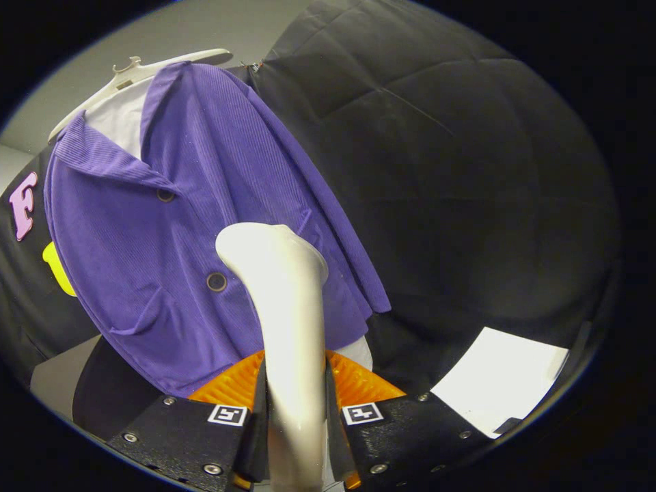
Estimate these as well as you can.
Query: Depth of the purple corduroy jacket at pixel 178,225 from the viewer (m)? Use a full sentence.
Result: Along the camera's viewing axis, the purple corduroy jacket at pixel 178,225 is 0.208 m out.
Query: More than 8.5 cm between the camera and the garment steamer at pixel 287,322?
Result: yes
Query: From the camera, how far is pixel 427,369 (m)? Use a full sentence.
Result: From the lens, pixel 427,369 is about 0.874 m away.
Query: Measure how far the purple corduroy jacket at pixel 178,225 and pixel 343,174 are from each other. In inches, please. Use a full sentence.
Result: The segment joining the purple corduroy jacket at pixel 178,225 and pixel 343,174 has a length of 27.8 in.
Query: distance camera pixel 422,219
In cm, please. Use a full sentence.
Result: Pixel 422,219 sits 64.7 cm from the camera.
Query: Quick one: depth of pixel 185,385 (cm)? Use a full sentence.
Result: From the viewpoint of this photo, pixel 185,385 is 22.1 cm away.
